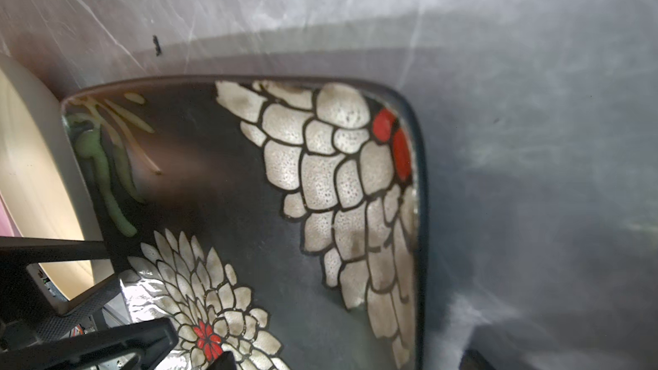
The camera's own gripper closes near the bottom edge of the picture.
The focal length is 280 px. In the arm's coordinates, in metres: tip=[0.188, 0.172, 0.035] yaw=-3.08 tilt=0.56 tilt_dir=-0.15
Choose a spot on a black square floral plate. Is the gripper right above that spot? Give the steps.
Black square floral plate: pixel (239, 179)
Where the gripper would land: (362, 339)
Offset right in the picture ≈ -0.057 m
Offset up in the picture ≈ 0.049 m
Picture right, in the arm's axes = (cos(yaw), sin(yaw)) = (cos(-3.08), sin(-3.08)) = (-0.998, -0.062)
Picture up, in the arm's axes = (-sin(yaw), cos(yaw)) = (0.062, -0.998)
Move = offset right × picture right + offset up × picture up = -0.057 × (-0.998, -0.062) + 0.049 × (0.062, -0.998) = (0.060, -0.045) m
Target = tip + move = (0.188, 0.172) + (0.060, -0.045) = (0.248, 0.127) m
Distance to move = √(0.060² + (-0.045)²) = 0.075 m
Lined up (within 0.02 m)? 0.075 ≥ 0.02, so no
